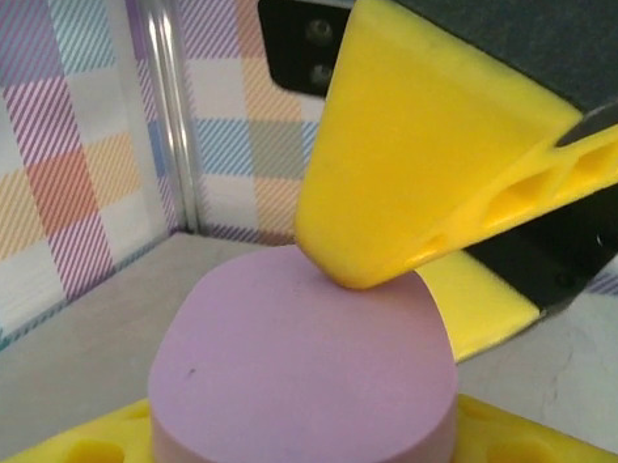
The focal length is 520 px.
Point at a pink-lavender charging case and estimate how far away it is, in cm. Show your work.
Position in the image: (304, 393)
Opposite edges: (148, 393), (456, 393)
Size in the image = 456 - 148 = 308 px
True size ≈ 3.8 cm
Depth = focal length · true size / size in the image = 520 · 3.8 / 308 = 6.4 cm
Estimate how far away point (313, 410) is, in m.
0.058
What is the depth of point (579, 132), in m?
0.058
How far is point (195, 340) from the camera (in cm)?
6.9
